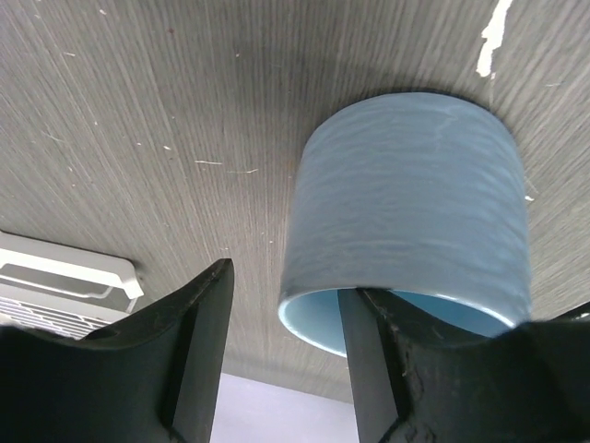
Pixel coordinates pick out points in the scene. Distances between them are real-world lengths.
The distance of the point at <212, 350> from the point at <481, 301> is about 3.2 inches.
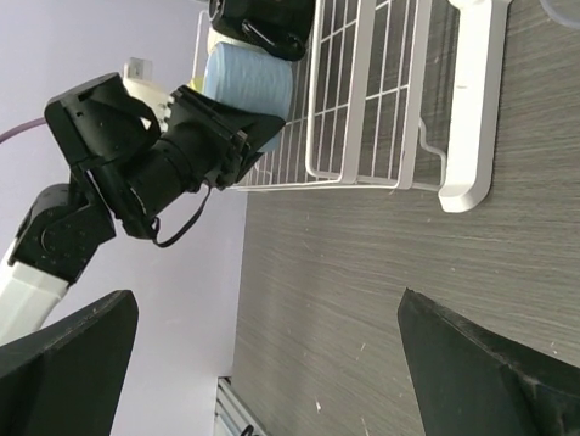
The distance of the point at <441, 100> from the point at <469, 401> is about 15.1 inches.
